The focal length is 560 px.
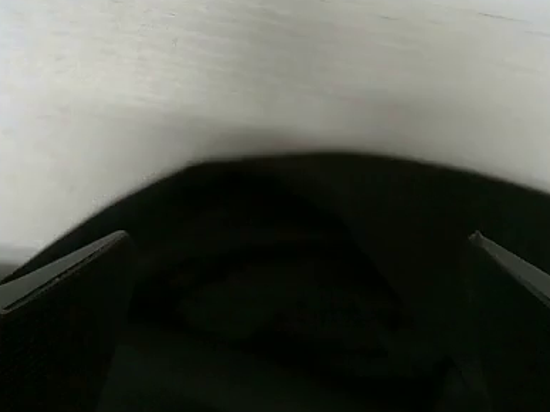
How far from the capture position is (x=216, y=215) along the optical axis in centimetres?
23.1

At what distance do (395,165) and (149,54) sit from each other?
0.342ft

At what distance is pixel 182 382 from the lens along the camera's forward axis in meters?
0.253

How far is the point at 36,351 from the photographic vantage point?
10.4cm

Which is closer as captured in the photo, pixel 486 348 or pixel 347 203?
pixel 486 348

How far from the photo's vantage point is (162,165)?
233mm

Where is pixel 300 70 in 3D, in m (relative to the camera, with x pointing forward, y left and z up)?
(0.209, -0.010, 0.051)

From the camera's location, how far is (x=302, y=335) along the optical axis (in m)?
0.246

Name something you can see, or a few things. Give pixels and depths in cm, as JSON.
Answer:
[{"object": "trousers", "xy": [290, 343], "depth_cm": 24.7}]

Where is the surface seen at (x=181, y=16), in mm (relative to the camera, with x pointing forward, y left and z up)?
(204, 34, 70)

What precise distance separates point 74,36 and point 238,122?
0.069 metres

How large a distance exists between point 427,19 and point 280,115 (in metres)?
0.066

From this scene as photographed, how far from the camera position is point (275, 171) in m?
0.222

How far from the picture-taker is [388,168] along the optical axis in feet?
0.724

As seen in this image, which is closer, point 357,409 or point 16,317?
point 16,317

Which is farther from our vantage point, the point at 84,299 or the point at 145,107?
the point at 145,107

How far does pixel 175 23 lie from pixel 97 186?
0.257ft

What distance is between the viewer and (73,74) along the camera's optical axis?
0.219 metres
